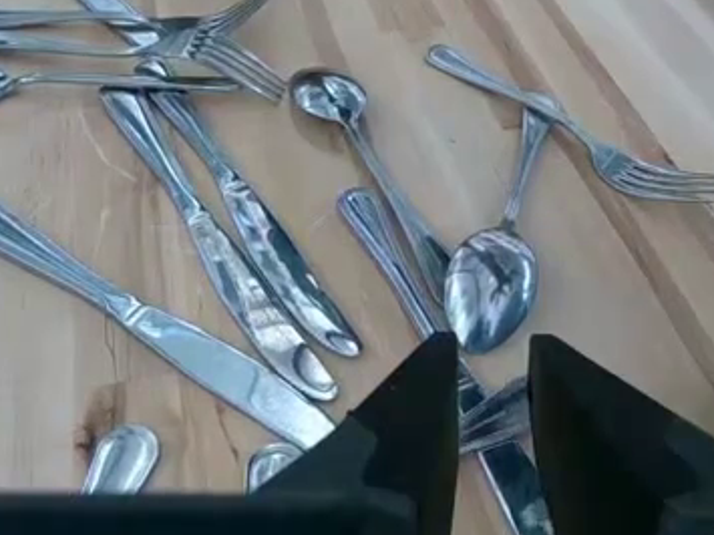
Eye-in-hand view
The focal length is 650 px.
<question>What depth does the camera see the spoon seen at (493, 250) at?</question>
<answer>30.5 cm</answer>
<question>Which way, and how far, should the hand shift sideways to be centered on the fork seen at (580, 131)?</question>
<answer>right by 7.1 cm</answer>
